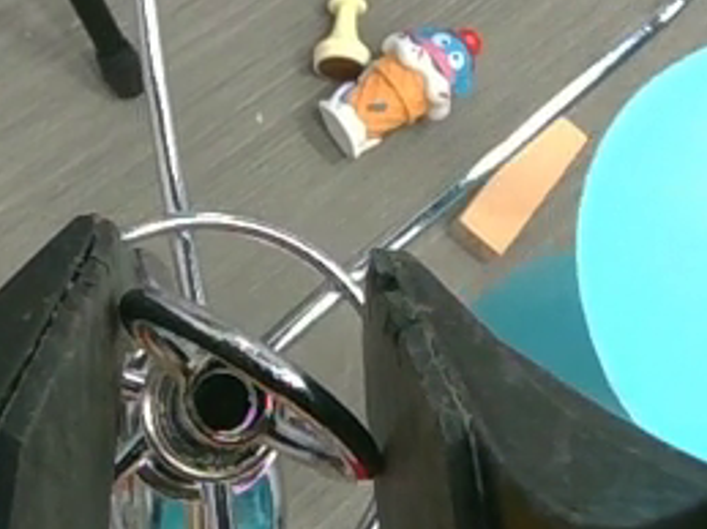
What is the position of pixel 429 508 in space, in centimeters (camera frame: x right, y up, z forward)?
(0.6, -1.9, 9.7)

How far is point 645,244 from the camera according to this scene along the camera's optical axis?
17.0 centimetres

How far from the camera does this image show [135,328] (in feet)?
0.470

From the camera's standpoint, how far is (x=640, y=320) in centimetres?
16.7

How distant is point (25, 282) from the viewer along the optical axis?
0.122 meters

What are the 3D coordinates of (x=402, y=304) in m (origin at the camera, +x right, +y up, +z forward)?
(0.005, -0.004, 0.119)

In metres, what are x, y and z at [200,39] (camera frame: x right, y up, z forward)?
(-0.070, 0.102, 0.523)

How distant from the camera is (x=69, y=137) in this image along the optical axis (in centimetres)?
49.7

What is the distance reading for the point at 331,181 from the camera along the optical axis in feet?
1.718

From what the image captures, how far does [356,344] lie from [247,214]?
0.238 ft

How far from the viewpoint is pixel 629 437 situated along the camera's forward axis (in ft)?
0.293

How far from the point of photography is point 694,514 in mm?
45

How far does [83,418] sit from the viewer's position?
0.380 ft

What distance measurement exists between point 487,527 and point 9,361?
0.145 feet
